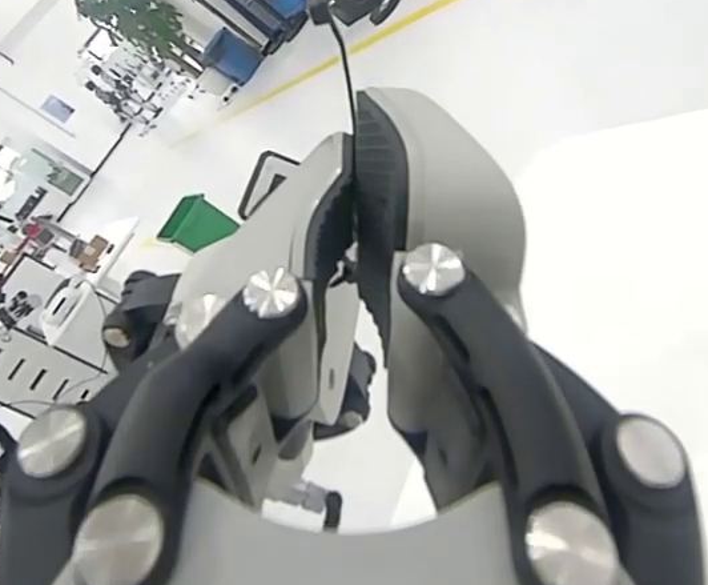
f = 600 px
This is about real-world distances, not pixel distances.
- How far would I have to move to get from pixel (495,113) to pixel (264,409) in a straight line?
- 2.07 metres.
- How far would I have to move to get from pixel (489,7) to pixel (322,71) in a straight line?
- 1.58 metres.
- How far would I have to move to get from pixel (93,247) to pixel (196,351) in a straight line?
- 2.85 metres.
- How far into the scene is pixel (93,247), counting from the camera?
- 2.68 metres.
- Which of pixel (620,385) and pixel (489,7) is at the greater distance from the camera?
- Pixel (489,7).
